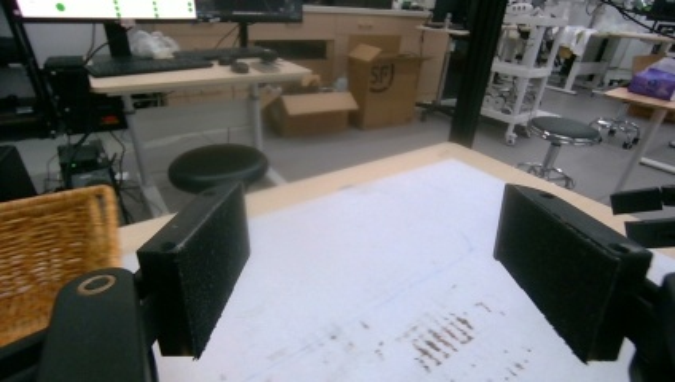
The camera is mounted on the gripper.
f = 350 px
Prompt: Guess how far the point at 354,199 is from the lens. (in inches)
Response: 20.0

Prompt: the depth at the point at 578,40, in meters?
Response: 4.093

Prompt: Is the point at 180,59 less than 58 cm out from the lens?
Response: No.

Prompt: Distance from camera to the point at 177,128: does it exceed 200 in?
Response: No.

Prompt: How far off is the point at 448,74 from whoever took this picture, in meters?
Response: 3.087

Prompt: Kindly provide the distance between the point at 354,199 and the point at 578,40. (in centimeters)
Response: 492.6

